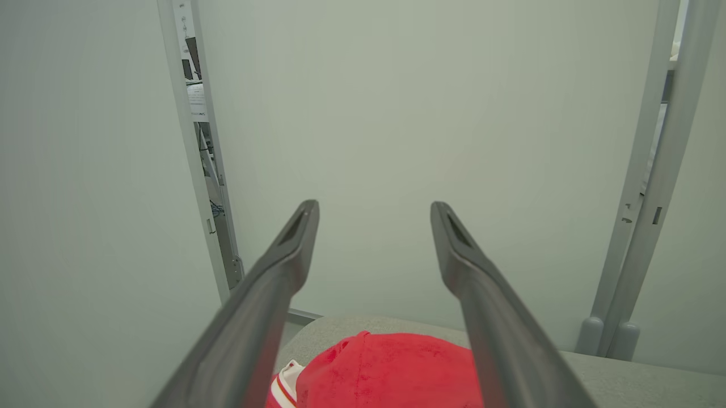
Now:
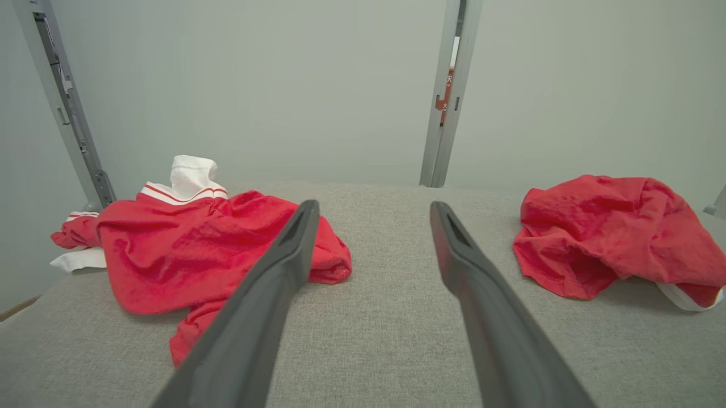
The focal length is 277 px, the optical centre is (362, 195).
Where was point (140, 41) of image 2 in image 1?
[283, 148]
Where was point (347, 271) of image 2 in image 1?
out of view
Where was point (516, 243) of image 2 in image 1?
out of view
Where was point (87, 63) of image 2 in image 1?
[237, 165]
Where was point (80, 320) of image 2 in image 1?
out of view
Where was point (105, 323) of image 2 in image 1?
out of view
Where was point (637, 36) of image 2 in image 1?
out of view
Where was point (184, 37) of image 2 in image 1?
[322, 144]
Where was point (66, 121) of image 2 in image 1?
[212, 230]
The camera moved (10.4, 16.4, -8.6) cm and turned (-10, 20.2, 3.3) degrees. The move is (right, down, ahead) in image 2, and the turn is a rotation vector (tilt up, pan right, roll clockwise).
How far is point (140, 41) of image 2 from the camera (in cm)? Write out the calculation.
In image 1: (283, 148)
Lens distortion: too large to triangulate
Depth by eye ≈ 65.7 cm
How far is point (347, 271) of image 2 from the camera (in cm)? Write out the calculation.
In image 1: out of view, so can't triangulate
Depth by eye ≈ 27.9 cm
